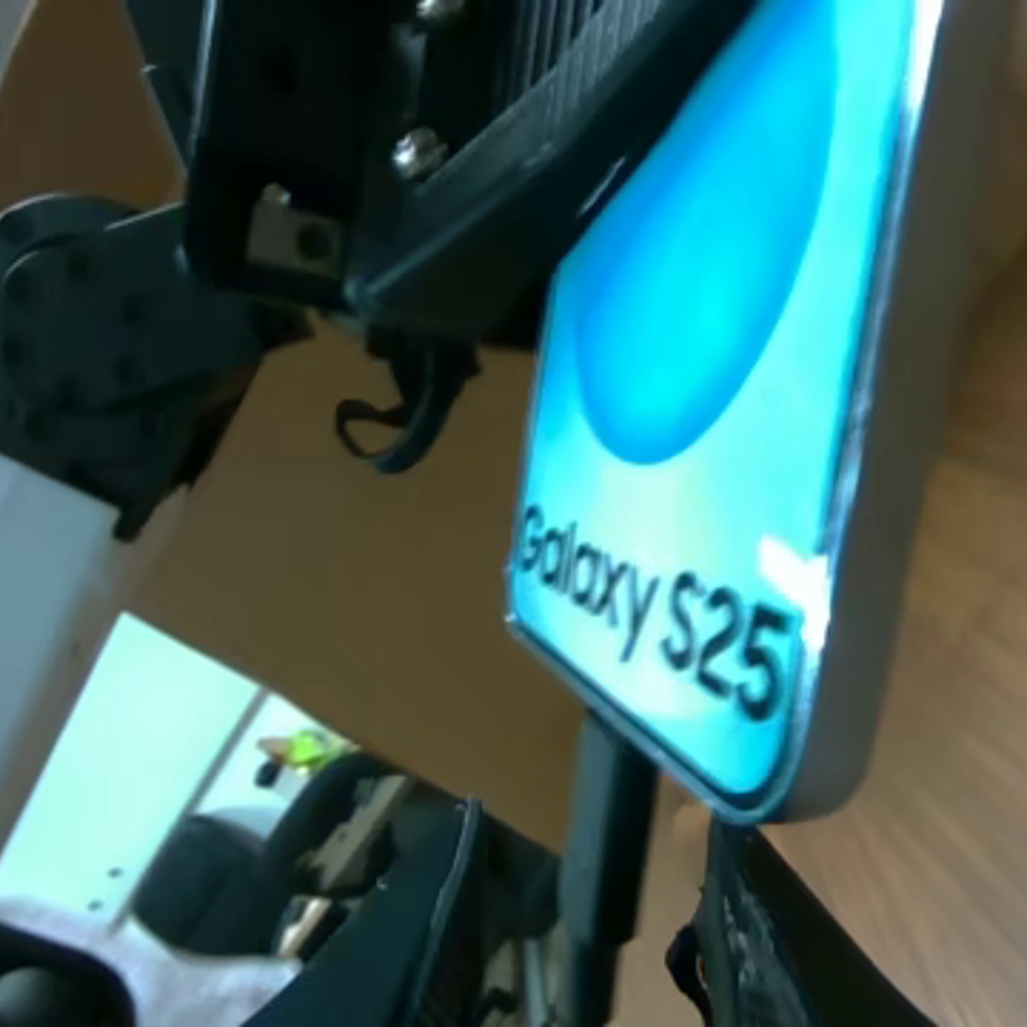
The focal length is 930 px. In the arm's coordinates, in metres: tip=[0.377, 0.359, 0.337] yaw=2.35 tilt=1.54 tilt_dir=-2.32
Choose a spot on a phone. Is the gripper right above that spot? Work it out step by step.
Phone: pixel (757, 303)
Spot straight below the gripper: (590, 850)
Gap right in the image ≈ 0.053 m
Gap up in the image ≈ 0.002 m
Image right, in the arm's axes = (cos(yaw), sin(yaw)) = (cos(2.35), sin(2.35)) = (-0.703, 0.711)
Image up, in the arm's axes = (-sin(yaw), cos(yaw)) = (-0.711, -0.703)
Move = gap right × image right + gap up × image up = 0.053 × (-0.703, 0.711) + 0.002 × (-0.711, -0.703) = (-0.039, 0.036) m
New position = tip + move = (0.377, 0.359) + (-0.039, 0.036) = (0.338, 0.395) m
Length of the move = √((-0.039)² + 0.036²) = 0.053 m
Lined up (within 0.02 m)? 0.053 ≥ 0.02, so no
